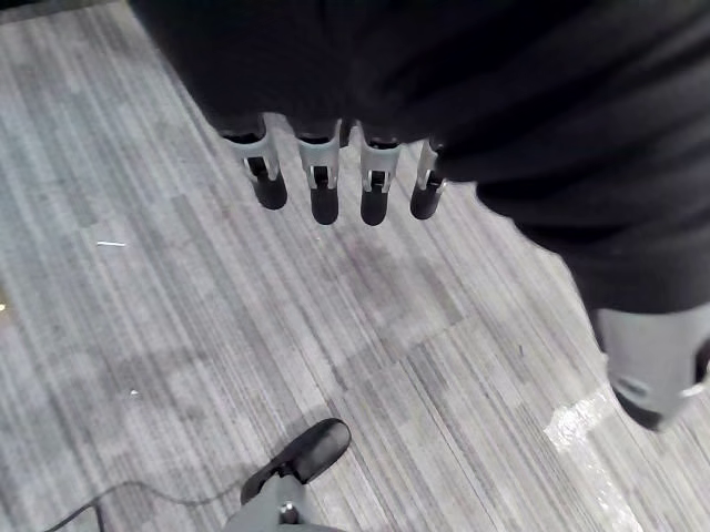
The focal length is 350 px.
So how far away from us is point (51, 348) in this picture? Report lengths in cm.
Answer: 51.7 centimeters, roughly.
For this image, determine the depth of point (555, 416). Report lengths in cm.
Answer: The depth is 65.5 centimeters.
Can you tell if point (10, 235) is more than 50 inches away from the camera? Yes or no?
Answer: No.
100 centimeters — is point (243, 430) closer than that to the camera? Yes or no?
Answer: Yes.
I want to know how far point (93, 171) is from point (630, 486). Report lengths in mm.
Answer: I get 1129 millimeters.
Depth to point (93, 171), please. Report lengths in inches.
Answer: The depth is 22.8 inches.
